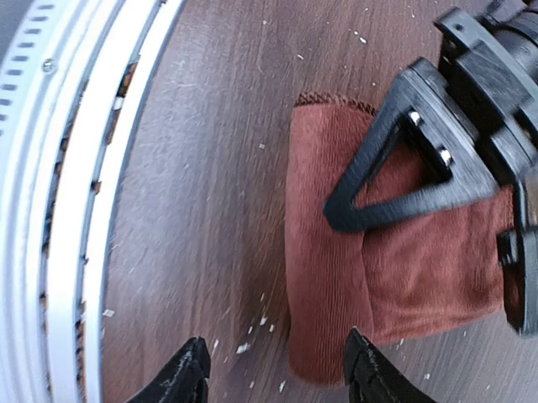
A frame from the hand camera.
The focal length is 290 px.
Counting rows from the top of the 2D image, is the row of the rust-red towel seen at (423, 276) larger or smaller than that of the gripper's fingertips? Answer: The row number is smaller for the rust-red towel seen at (423, 276).
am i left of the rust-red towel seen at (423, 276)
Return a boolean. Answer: True
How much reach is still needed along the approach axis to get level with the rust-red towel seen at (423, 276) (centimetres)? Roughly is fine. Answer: 7 cm or so.
